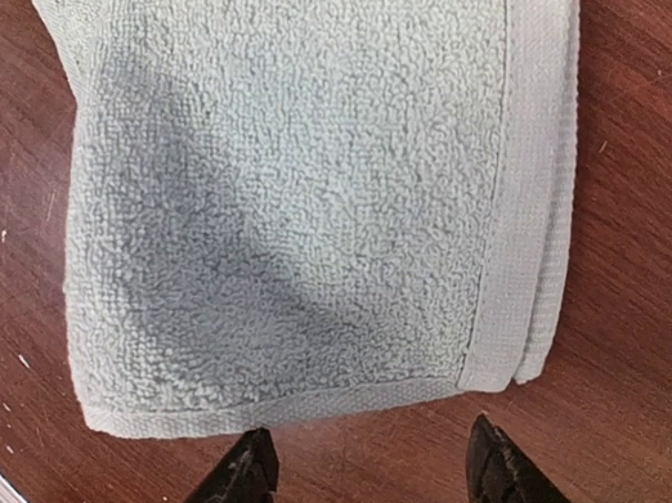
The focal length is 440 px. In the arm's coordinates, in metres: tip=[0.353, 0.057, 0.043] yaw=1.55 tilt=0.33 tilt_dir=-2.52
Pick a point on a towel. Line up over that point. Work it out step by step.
Towel: pixel (326, 133)
Going straight down, the gripper lands at: (391, 392)
Offset right in the picture ≈ -0.017 m
Offset up in the picture ≈ 0.073 m
Picture right, in the arm's axes = (cos(yaw), sin(yaw)) = (cos(1.55), sin(1.55)) = (0.021, 1.000)
Picture up, in the arm's axes = (-sin(yaw), cos(yaw)) = (-1.000, 0.021)
Move = offset right × picture right + offset up × picture up = -0.017 × (0.021, 1.000) + 0.073 × (-1.000, 0.021) = (-0.073, -0.015) m
Goal = tip + move = (0.353, 0.057) + (-0.073, -0.015) = (0.280, 0.042) m
Length of the move = √((-0.073)² + (-0.015)²) = 0.075 m
Lined up to begin with (within 0.02 m)? 0.075 ≥ 0.02, so no
